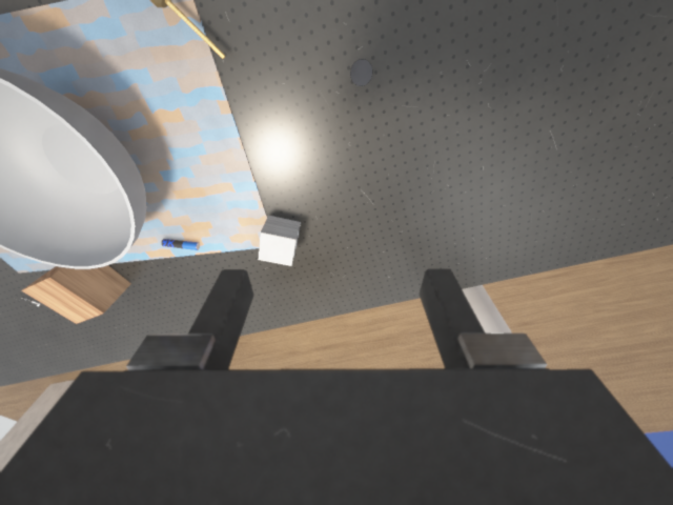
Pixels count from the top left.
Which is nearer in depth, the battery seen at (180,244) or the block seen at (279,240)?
The block is in front.

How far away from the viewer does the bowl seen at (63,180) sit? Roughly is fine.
0.28 m, roughly.

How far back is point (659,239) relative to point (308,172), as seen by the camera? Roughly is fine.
The gap is 0.05 m.

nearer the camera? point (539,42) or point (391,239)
Point (539,42) is closer to the camera.

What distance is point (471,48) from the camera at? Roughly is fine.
Somewhere near 0.22 m.

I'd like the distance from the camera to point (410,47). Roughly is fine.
That's 0.22 m.

